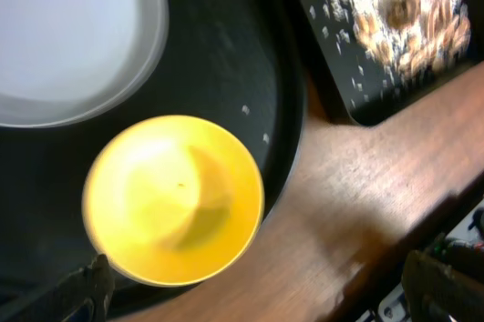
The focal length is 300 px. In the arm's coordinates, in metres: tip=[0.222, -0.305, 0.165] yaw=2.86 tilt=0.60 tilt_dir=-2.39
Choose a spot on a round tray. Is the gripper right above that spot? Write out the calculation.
Round tray: pixel (225, 80)
Spot straight below the gripper: (194, 212)
Offset right in the picture ≈ 0.026 m
Offset up in the picture ≈ 0.119 m
Picture right, in the arm's axes = (cos(yaw), sin(yaw)) = (cos(2.86), sin(2.86)) = (-0.961, 0.278)
Picture up, in the arm's axes = (-sin(yaw), cos(yaw)) = (-0.278, -0.961)
Move = offset right * picture right + offset up * picture up = 0.026 * (-0.961, 0.278) + 0.119 * (-0.278, -0.961) = (-0.058, -0.107) m
Target = tip + move = (0.222, -0.305) + (-0.058, -0.107) = (0.164, -0.412) m
Length of the move = sqrt((-0.058)^2 + (-0.107)^2) = 0.122 m
Lined up (within 0.02 m)? 0.122 >= 0.02, so no
